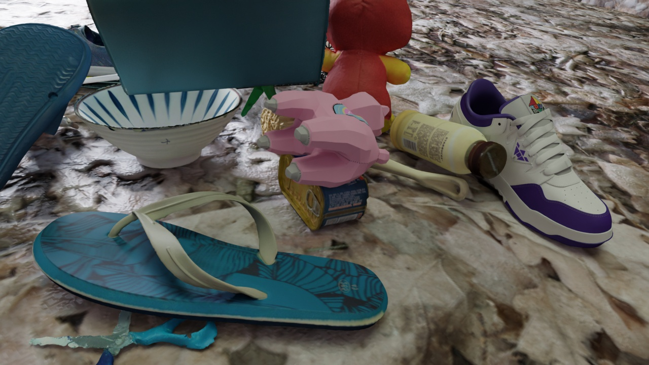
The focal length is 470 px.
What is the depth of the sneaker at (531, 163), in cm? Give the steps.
Edge pixels: (477, 78), (578, 246)
Physical size across the line of sight ≈ 22.7 cm
Apparent size = sqrt((578 - 477)^2 + (246 - 78)^2) = 196 px
Depth = focal length * physical size / apparent size = 470 * 22.7 / 196 = 54.4 cm
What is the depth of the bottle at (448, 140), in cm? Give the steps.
Edge pixels: (390, 125), (505, 164)
Physical size across the line of sight ≈ 14.7 cm
Apparent size = sqrt((505 - 390)^2 + (164 - 125)^2) = 121 px
Depth = focal length * physical size / apparent size = 470 * 14.7 / 121 = 57.1 cm
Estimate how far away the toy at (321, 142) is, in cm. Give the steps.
Edge pixels: (258, 141), (376, 141)
Physical size across the line of sight ≈ 12.0 cm
Apparent size = 376 - 258 = 118 px
Depth = focal length * physical size / apparent size = 470 * 12.0 / 118 = 47.8 cm
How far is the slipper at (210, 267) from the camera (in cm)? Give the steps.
Edge pixels: (33, 249), (375, 274)
Physical size across the line of sight ≈ 27.5 cm
Apparent size = sqrt((375 - 33)^2 + (274 - 249)^2) = 343 px
Depth = focal length * physical size / apparent size = 470 * 27.5 / 343 = 37.7 cm
